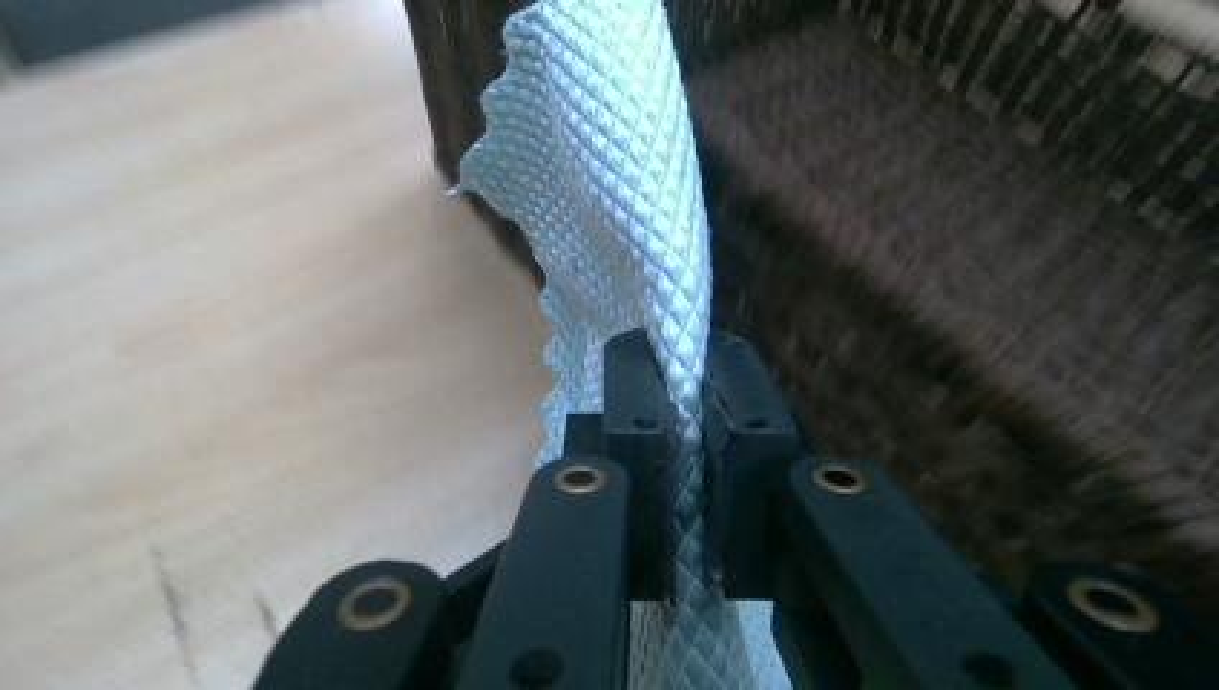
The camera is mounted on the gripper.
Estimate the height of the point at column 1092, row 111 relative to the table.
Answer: 3.3 centimeters
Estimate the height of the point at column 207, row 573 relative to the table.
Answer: 0.0 centimeters
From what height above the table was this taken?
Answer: 19.6 centimeters
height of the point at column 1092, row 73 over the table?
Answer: 4.6 centimeters
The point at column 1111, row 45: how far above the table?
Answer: 5.8 centimeters
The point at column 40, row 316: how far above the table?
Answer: 0.0 centimeters
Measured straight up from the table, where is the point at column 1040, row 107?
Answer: 2.4 centimeters
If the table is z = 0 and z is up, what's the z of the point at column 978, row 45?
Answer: 3.4 centimeters
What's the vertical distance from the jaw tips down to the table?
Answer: 9.8 centimeters
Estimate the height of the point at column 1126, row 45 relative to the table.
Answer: 6.0 centimeters
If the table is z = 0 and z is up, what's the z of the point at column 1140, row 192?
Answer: 1.6 centimeters
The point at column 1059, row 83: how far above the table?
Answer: 3.7 centimeters
